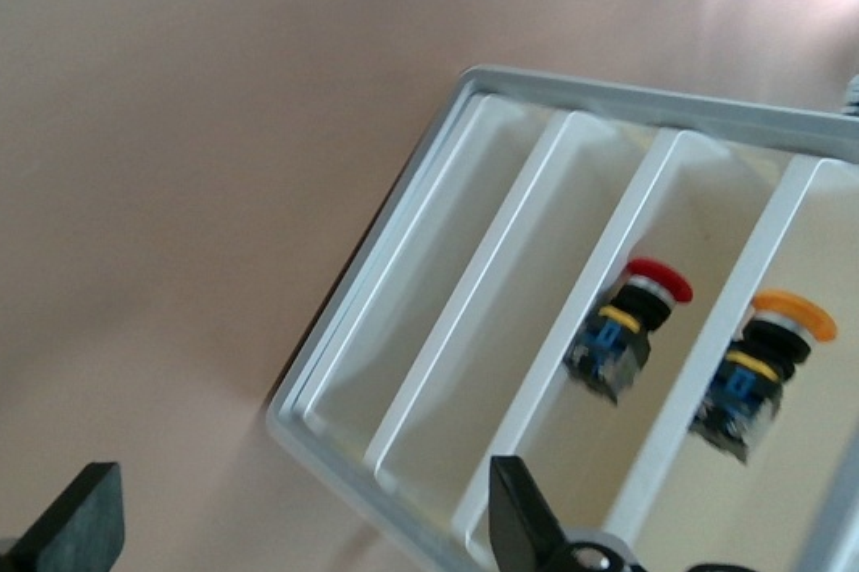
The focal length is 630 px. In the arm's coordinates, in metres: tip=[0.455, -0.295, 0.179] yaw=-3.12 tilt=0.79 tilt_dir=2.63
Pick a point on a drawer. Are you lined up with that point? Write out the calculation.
Drawer: pixel (514, 313)
Where the gripper would land if it went straight down: (65, 244)
Offset right in the picture ≈ 0.214 m
Offset up in the picture ≈ -0.082 m
Picture right, in the arm's axes = (cos(yaw), sin(yaw)) = (cos(-3.12), sin(-3.12)) = (-1.000, -0.022)
Picture up, in the arm's axes = (-sin(yaw), cos(yaw)) = (0.022, -1.000)
Move = offset right × picture right + offset up × picture up = 0.214 × (-1.000, -0.022) + (-0.082) × (0.022, -1.000) = (-0.216, 0.077) m
Goal = tip + move = (0.455, -0.295) + (-0.216, 0.077) = (0.239, -0.218) m
Length of the move = √((-0.216)² + 0.077²) = 0.229 m
Lined up (within 0.02 m)? 0.229 ≥ 0.02, so no
